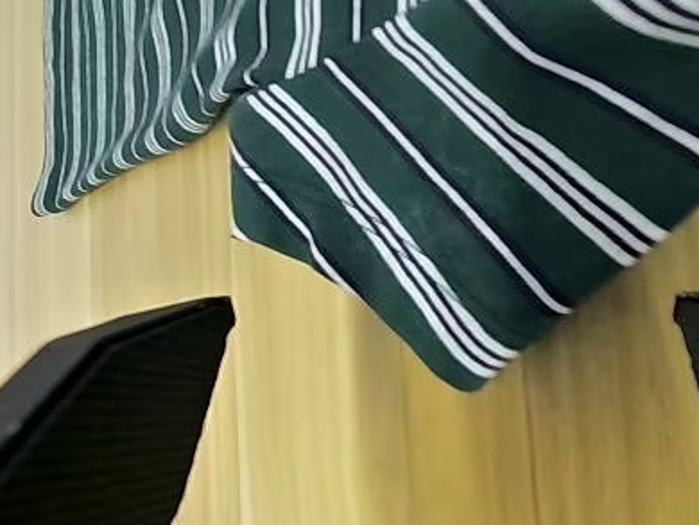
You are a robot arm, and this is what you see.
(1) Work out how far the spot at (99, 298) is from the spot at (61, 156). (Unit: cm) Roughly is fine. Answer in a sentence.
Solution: The distance is about 9 cm.
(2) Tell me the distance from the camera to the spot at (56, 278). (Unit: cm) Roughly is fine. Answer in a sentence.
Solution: I'd estimate 35 cm.
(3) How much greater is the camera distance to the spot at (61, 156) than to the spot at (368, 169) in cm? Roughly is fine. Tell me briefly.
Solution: Estimated 19 cm.
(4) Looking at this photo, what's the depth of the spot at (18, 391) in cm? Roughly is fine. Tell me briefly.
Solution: Approximately 7 cm.
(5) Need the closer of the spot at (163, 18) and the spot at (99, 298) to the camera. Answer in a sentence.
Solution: The spot at (163, 18) is closest.
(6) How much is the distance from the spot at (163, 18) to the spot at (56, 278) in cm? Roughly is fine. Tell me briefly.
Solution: 18 cm or so.
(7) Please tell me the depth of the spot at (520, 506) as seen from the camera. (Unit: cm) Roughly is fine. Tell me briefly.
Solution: About 13 cm from the camera.
